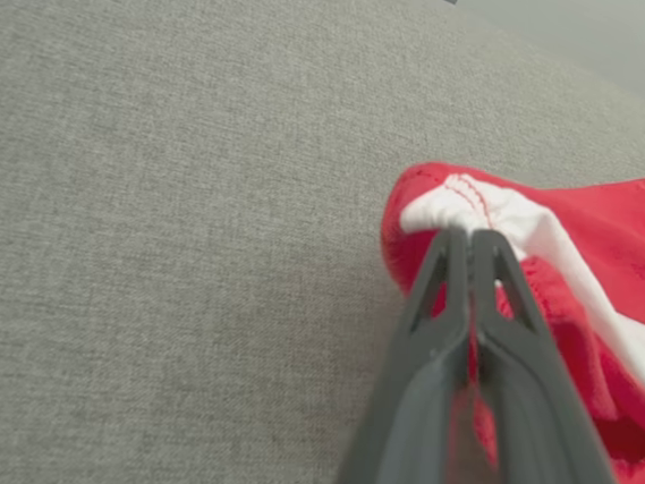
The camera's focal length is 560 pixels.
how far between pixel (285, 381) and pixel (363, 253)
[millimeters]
55 mm
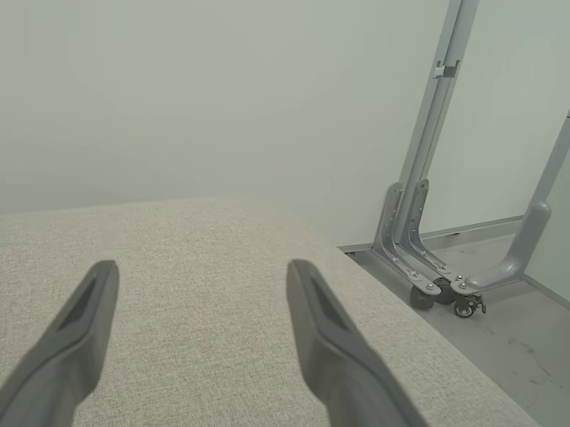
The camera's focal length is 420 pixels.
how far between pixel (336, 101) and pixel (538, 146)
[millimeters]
592 mm
